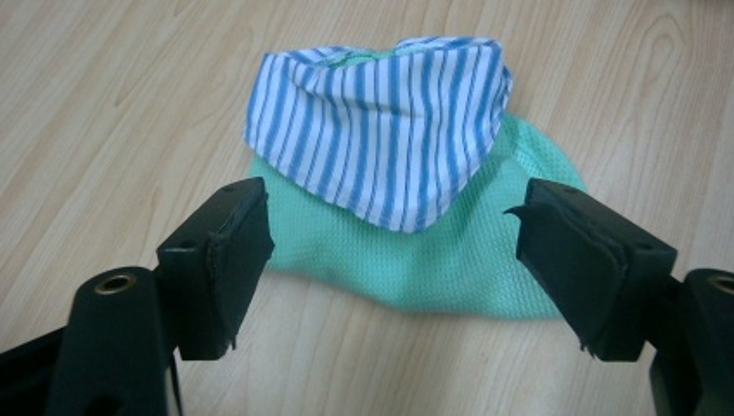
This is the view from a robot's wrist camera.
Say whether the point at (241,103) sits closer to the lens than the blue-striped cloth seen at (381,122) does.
no

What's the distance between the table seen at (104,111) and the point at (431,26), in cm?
21.6

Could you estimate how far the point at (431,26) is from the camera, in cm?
22.7

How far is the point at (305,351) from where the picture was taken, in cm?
18.4

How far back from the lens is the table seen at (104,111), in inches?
9.6

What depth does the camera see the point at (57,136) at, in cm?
24.3

